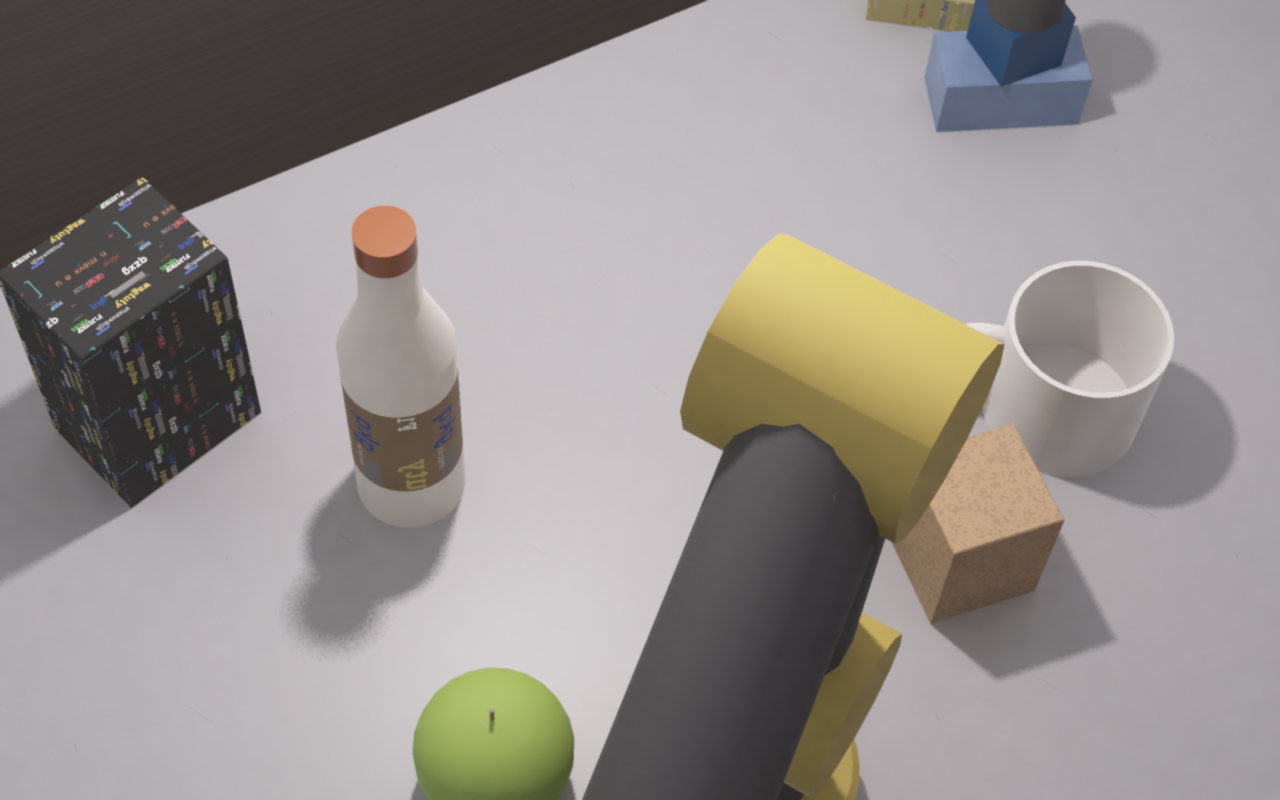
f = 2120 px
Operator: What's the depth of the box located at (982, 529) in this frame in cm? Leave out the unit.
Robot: 108.1
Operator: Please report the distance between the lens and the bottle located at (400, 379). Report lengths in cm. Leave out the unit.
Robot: 104.0
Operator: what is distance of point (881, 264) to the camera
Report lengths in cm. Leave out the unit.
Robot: 126.9
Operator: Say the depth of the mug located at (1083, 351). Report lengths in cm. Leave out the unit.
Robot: 123.5
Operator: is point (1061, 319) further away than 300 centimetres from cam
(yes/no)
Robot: no
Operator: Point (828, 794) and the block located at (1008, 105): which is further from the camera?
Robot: block located at (1008, 105)
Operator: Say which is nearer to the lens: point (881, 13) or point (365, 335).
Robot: point (365, 335)
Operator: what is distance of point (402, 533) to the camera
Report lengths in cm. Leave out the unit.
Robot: 116.0
